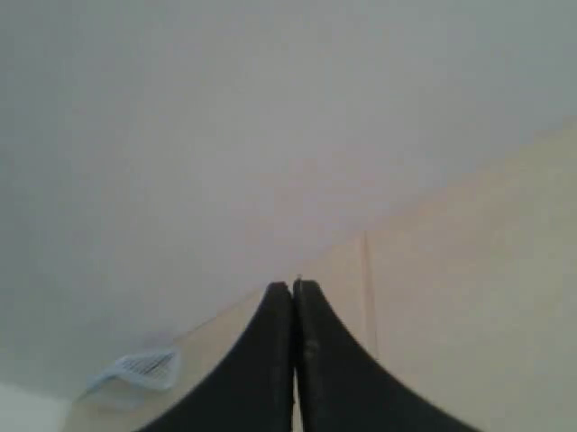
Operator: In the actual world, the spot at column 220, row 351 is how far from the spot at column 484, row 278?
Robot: Around 0.430 m, point to point.
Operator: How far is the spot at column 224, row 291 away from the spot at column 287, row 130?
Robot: About 0.329 m, straight-line.
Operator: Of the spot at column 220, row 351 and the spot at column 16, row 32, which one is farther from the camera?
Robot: I'd go with the spot at column 220, row 351.
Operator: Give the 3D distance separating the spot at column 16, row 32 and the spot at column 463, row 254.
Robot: My estimate is 0.523 m.
